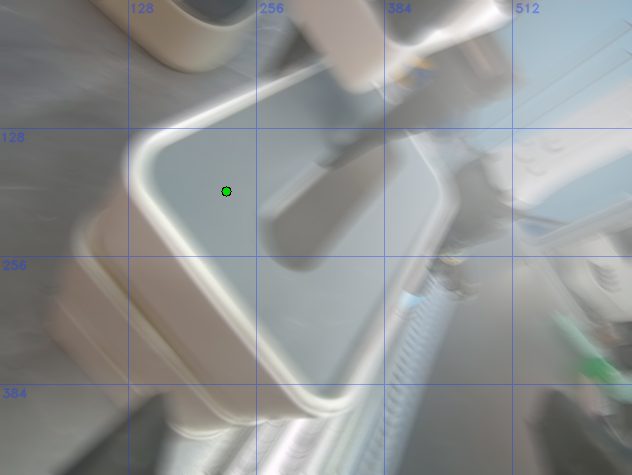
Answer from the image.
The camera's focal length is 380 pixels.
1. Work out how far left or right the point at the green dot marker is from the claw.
left 2.0 inches
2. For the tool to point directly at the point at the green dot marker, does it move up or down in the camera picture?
up
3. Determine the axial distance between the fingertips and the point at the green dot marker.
2.9 inches
